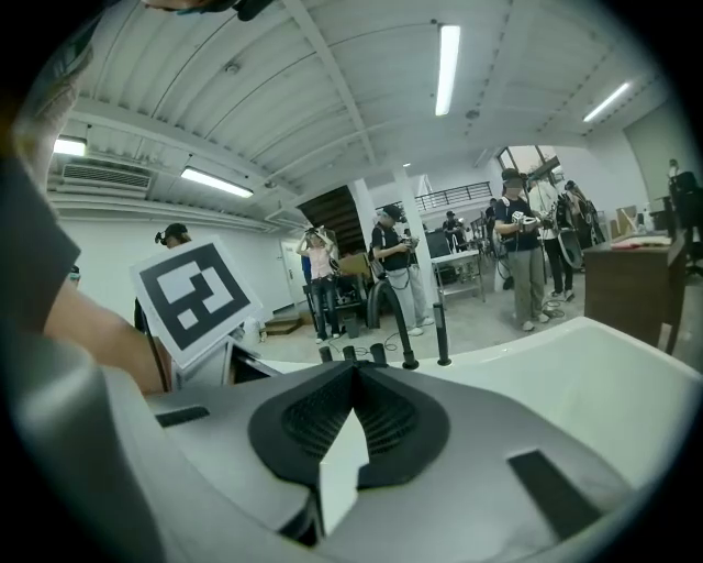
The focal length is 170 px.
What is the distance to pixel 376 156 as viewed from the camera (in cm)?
263.1

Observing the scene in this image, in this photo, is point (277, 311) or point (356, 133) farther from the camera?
point (277, 311)

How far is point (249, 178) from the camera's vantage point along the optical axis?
2305 mm

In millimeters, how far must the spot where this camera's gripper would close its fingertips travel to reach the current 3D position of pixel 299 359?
2246

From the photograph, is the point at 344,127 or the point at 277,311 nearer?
the point at 344,127

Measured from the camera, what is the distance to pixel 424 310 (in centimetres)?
193.7

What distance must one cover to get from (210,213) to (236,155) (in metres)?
1.298

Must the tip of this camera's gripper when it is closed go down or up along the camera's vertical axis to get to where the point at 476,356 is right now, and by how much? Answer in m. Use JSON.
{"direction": "down", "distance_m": 0.184}

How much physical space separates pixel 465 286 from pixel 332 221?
3.300 m

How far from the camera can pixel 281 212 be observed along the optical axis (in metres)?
3.784

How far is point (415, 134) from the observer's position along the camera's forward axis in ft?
6.911

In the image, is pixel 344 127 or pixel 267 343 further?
pixel 267 343

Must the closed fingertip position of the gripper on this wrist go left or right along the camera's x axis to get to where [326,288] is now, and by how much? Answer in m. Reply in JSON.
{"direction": "left", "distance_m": 0.358}

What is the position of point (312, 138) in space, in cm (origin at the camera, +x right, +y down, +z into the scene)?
(-56.3, -197.0, 188.7)

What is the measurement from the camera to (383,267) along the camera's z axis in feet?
5.892

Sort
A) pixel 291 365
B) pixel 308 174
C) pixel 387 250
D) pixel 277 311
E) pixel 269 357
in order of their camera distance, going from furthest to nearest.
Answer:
1. pixel 277 311
2. pixel 308 174
3. pixel 269 357
4. pixel 387 250
5. pixel 291 365

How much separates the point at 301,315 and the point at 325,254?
1816mm

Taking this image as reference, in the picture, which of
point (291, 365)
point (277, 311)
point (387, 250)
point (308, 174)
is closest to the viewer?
point (291, 365)

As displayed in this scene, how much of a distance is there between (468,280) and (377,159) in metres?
2.721

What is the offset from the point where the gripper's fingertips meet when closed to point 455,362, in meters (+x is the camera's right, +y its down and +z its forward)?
(0.315, 0.199, 0.312)

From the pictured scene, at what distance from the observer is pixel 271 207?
139.15 inches

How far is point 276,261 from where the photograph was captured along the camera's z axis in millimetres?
4472

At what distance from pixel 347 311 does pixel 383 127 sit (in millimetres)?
2931

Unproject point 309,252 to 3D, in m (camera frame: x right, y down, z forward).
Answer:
(-0.651, -0.387, 2.424)

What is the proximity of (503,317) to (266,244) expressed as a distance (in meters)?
5.101

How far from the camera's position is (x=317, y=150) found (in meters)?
1.928

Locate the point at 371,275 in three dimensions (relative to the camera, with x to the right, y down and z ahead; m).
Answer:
(0.369, -0.051, 3.156)
